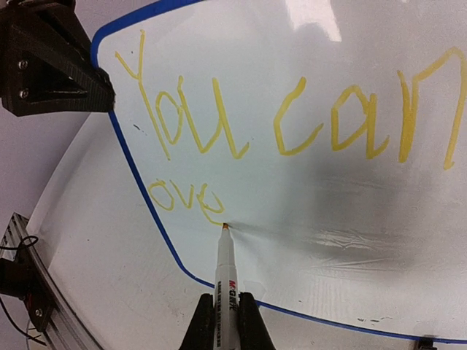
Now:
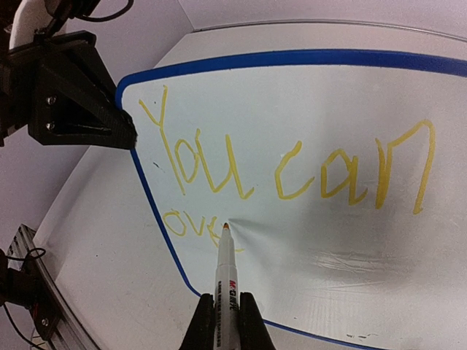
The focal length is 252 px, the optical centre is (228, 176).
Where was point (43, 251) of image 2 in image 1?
[35, 239]
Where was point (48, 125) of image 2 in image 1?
[21, 93]
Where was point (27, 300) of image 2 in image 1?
[20, 291]
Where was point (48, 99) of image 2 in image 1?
[19, 63]
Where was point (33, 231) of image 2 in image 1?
[26, 219]
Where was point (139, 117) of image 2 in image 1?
[115, 73]
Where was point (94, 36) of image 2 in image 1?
[73, 1]
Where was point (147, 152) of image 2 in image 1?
[127, 112]
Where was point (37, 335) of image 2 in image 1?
[33, 327]
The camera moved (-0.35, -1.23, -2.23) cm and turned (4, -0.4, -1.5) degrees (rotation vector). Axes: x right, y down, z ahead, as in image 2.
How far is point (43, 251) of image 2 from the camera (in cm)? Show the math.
Same point in image 1: (35, 239)
Lens distortion: too large to triangulate
Depth by eye ≈ 40.2 cm
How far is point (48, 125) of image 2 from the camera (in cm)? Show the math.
Same point in image 1: (21, 93)
Lens distortion: too large to triangulate
Depth by eye ≈ 14.0 cm
